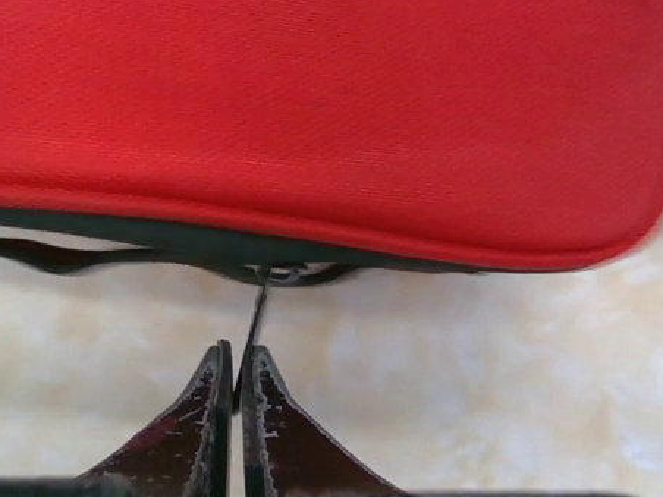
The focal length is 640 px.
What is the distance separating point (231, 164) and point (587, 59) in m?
0.101

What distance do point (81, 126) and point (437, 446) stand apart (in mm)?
194

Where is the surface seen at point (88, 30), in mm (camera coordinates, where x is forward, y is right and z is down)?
(125, -49, -44)

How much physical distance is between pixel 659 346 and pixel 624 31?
6.42 inches

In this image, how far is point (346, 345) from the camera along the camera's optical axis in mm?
249

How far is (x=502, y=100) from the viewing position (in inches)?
6.36

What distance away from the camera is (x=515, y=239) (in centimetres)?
16.0

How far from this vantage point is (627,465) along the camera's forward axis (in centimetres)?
28.4

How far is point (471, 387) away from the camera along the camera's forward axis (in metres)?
0.264

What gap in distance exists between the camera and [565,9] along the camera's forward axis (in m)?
0.173

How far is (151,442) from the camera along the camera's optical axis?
8.9 centimetres

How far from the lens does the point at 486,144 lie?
0.158m

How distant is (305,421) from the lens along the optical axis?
101 mm

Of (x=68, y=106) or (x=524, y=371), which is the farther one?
(x=524, y=371)

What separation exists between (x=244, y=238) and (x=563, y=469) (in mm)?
198

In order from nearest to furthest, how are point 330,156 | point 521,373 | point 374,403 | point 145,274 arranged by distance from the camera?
point 330,156
point 145,274
point 374,403
point 521,373

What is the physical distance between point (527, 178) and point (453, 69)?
1.25 inches

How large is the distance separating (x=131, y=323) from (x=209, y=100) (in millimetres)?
119

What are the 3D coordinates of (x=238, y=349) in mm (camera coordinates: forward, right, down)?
(236, -36, 38)

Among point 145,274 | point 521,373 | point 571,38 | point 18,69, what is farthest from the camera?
point 521,373

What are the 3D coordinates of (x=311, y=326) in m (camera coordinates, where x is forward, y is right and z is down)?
(0.245, -0.008, 0.030)

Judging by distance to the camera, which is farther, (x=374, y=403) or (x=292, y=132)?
(x=374, y=403)

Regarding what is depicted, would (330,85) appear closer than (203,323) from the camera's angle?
Yes
